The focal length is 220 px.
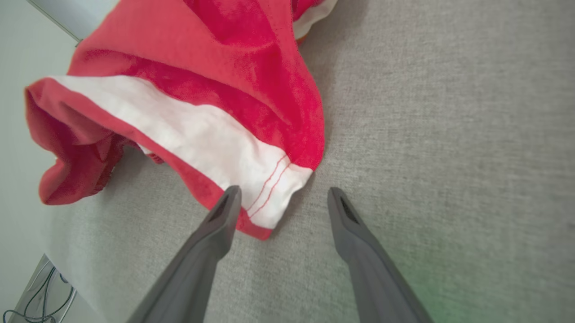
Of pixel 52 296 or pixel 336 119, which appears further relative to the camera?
pixel 52 296

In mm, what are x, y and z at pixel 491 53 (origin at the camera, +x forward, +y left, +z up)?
(95, -94, 50)

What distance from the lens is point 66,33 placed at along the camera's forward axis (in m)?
0.79

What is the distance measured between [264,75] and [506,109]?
101mm

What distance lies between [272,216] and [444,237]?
68mm

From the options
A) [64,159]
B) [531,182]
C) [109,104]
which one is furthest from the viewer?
[64,159]

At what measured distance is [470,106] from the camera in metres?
0.09

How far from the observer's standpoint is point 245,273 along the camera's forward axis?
10.6cm

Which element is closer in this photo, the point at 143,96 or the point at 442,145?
the point at 442,145

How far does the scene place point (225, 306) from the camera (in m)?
0.10

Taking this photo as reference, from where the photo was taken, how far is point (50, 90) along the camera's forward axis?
0.10 m

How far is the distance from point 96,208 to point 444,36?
0.30m

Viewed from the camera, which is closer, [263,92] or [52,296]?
[263,92]

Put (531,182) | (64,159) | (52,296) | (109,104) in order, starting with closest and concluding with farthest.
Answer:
(531,182) < (109,104) < (64,159) < (52,296)

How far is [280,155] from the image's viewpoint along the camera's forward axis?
107mm

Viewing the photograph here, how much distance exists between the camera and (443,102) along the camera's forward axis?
0.311 feet

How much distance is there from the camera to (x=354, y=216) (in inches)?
3.34

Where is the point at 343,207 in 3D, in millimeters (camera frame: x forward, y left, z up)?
(91, -24, -18)

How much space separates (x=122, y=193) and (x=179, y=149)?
0.444ft

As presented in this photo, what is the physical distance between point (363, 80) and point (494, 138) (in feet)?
0.21

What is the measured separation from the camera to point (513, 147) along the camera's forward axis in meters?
0.08

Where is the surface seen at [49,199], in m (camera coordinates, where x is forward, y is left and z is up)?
(0.156, 0.175, -0.027)

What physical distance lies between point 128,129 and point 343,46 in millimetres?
127
